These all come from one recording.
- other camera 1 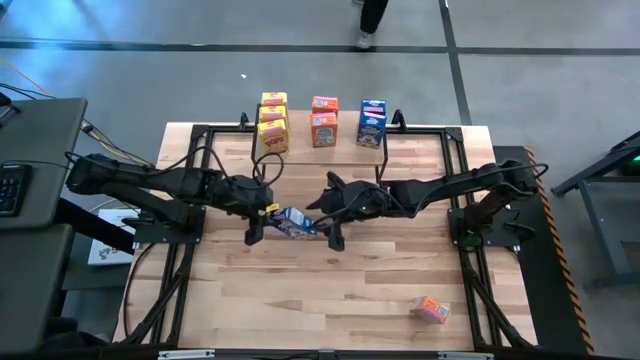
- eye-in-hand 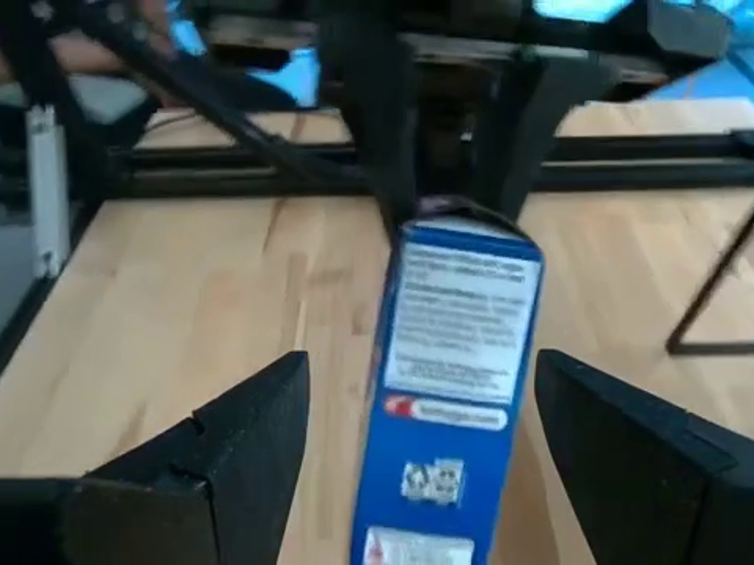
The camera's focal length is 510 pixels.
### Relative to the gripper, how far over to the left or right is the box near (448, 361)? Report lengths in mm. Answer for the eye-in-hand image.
right 8 millimetres

